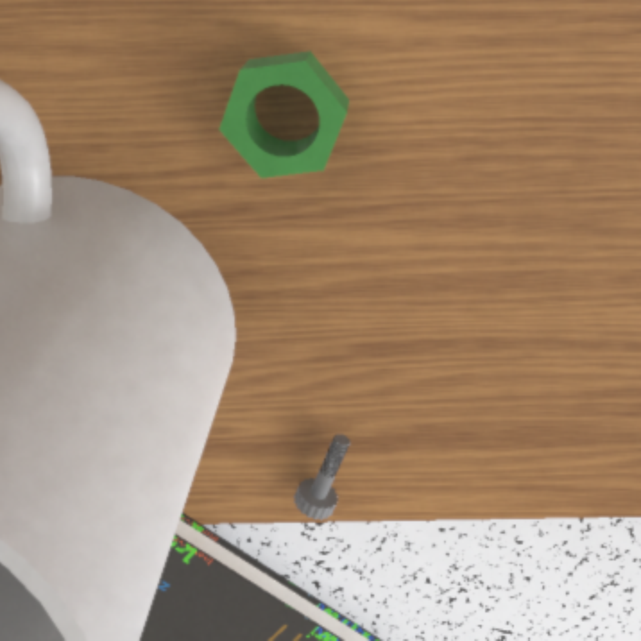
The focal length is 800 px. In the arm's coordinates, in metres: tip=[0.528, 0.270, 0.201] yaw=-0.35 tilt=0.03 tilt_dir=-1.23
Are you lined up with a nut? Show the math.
Nut: pixel (271, 147)
Going straight down, the gripper lands at: (300, 158)
Offset right in the image ≈ -0.006 m
Offset up in the image ≈ 0.005 m
Image right, in the arm's axes = (cos(yaw), sin(yaw)) = (cos(-0.35), sin(-0.35)) = (0.939, -0.343)
Image up, in the arm's axes = (-sin(yaw), cos(yaw)) = (0.343, 0.939)
Move = offset right × image right + offset up × image up = -0.006 × (0.939, -0.343) + 0.005 × (0.343, 0.939) = (-0.004, 0.007) m
Goal = tip + move = (0.528, 0.270) + (-0.004, 0.007) = (0.524, 0.277) m
Length of the move = √((-0.004)² + 0.007²) = 0.008 m
Lined up (within 0.02 m)? 0.008 < 0.02, so yes
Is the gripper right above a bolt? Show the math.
Bolt: pixel (319, 487)
Going straight down, the gripper lands at: (300, 158)
Offset right in the image ≈ 0.001 m
Offset up in the image ≈ -0.094 m
Image right, in the arm's axes = (cos(yaw), sin(yaw)) = (cos(-0.35), sin(-0.35)) = (0.939, -0.343)
Image up, in the arm's axes = (-sin(yaw), cos(yaw)) = (0.343, 0.939)
Move = offset right × image right + offset up × image up = 0.001 × (0.939, -0.343) + (-0.094) × (0.343, 0.939) = (-0.031, -0.089) m
Goal = tip + move = (0.528, 0.270) + (-0.031, -0.089) = (0.497, 0.181) m
Length of the move = √((-0.031)² + (-0.089)²) = 0.094 m
Lined up (within 0.02 m)? 0.094 ≥ 0.02, so no
